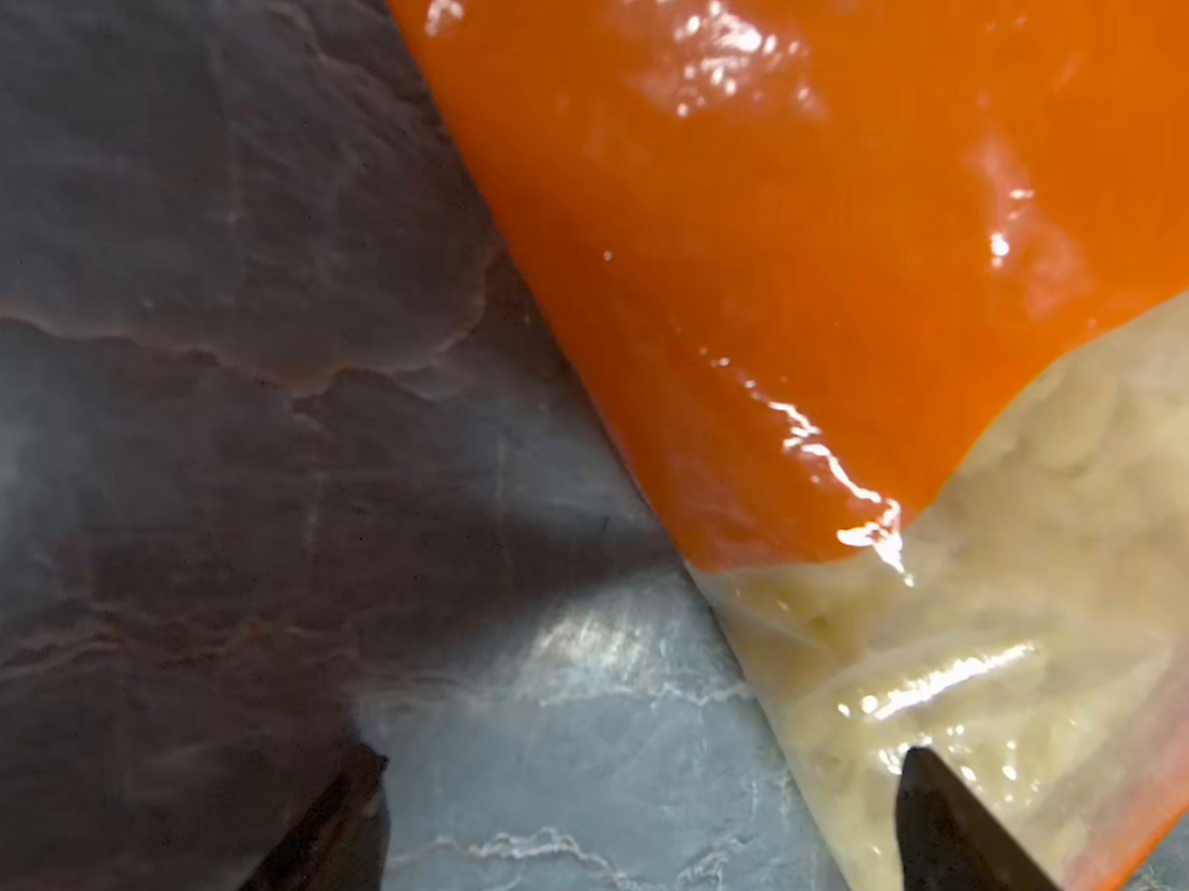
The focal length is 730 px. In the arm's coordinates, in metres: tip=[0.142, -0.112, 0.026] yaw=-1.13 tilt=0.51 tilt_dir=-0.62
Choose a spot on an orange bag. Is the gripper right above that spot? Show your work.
Orange bag: at (961, 75)
Where the gripper would land: (579, 706)
Offset right in the picture ≈ 0.038 m
Offset up in the picture ≈ 0.084 m
Picture right, in the arm's axes = (cos(yaw), sin(yaw)) = (cos(-1.13), sin(-1.13)) = (0.427, -0.904)
Picture up, in the arm's axes = (-sin(yaw), cos(yaw)) = (0.904, 0.427)
Move = offset right * picture right + offset up * picture up = 0.038 * (0.427, -0.904) + 0.084 * (0.904, 0.427) = (0.092, 0.002) m
New position = tip + move = (0.142, -0.112) + (0.092, 0.002) = (0.234, -0.110) m
Distance to move = sqrt(0.092^2 + 0.002^2) = 0.092 m
Lined up (within 0.02 m)? 0.092 >= 0.02, so no
